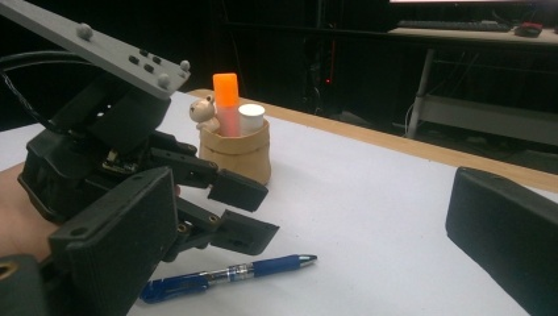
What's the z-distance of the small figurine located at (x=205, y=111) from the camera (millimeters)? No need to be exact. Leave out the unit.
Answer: 294
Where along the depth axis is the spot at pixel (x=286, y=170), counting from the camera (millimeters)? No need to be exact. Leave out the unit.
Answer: 375
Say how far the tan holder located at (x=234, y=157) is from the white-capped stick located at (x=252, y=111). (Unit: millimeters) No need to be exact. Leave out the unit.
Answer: 50
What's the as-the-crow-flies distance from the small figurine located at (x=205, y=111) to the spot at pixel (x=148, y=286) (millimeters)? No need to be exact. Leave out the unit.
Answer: 167
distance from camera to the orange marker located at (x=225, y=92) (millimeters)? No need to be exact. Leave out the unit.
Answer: 315
